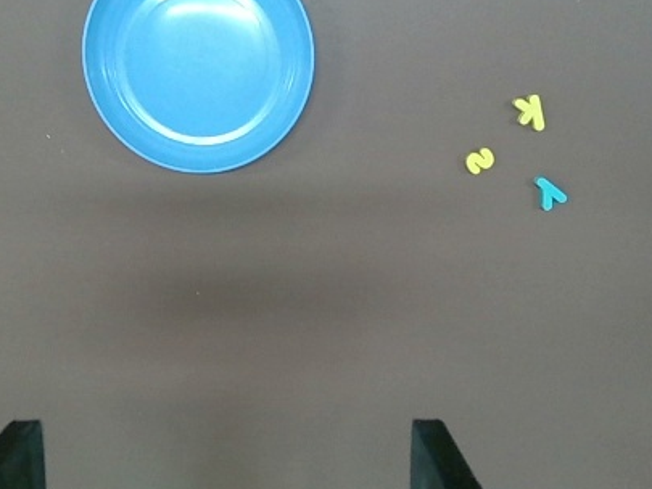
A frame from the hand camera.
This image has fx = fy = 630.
> Need depth of the spot at (414, 229) from the camera. [inches] Round it.
The camera is 24 in from the spot at (414, 229).
> Distance of the spot at (235, 89) from the lens (inches)? Round it.
Somewhere near 21 in.
> How much distance separates the camera from the spot at (580, 66) (inches)? Round it.
22 in.
> Find the depth of the spot at (496, 370). [inches] Round it.
It's 26 in away.
> Between the spot at (496, 370) and the spot at (414, 229), what's the distance (inches)? Round it.
~7 in
> What depth does the camera see the spot at (301, 78) at (inches)? Round it.
That's 21 in.
